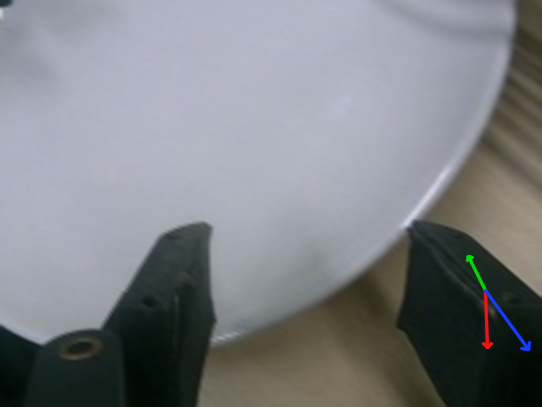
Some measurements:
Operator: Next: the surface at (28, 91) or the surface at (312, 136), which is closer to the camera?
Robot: the surface at (312, 136)
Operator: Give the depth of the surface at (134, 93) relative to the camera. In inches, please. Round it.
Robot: 7 inches
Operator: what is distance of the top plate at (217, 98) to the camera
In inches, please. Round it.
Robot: 7 inches
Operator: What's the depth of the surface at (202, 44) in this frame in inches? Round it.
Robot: 7 inches
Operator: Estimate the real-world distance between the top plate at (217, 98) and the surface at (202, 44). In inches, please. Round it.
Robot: 1 inch
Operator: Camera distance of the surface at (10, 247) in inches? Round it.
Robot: 6 inches
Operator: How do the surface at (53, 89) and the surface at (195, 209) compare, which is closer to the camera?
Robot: the surface at (195, 209)
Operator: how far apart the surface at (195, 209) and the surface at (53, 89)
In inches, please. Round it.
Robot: 4 inches
